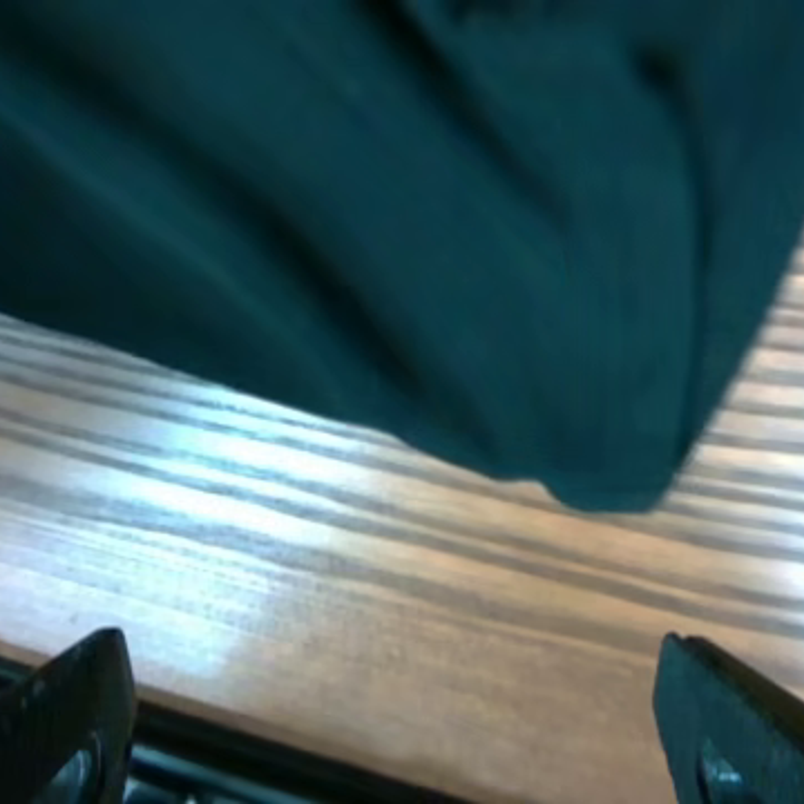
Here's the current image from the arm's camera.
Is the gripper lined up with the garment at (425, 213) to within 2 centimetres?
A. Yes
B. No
B.
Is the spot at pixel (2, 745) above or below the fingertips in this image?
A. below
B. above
A.
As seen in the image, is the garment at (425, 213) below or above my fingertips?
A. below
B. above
B.
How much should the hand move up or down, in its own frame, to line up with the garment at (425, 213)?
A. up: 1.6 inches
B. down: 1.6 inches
A.
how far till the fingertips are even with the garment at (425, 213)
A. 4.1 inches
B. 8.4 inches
A.
